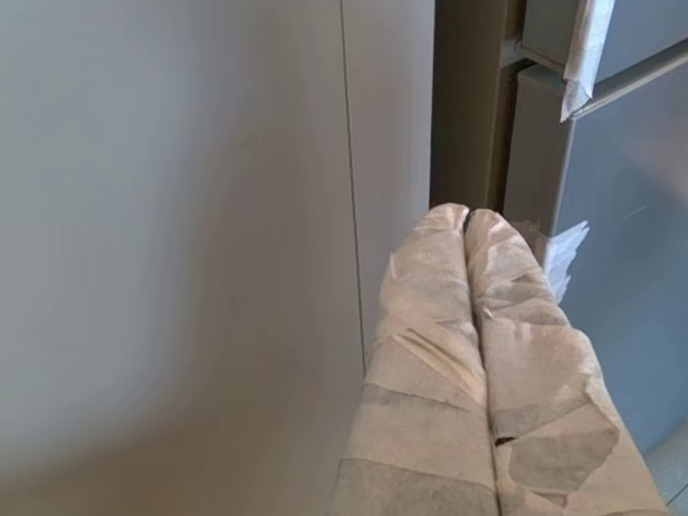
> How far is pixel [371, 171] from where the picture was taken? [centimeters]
Maybe 48.2 centimeters.
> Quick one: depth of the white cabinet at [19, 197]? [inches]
13.8 inches.
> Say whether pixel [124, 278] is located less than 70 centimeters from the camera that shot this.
Yes.
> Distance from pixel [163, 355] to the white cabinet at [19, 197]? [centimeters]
15.1 centimeters or so.
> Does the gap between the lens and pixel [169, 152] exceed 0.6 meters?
No.
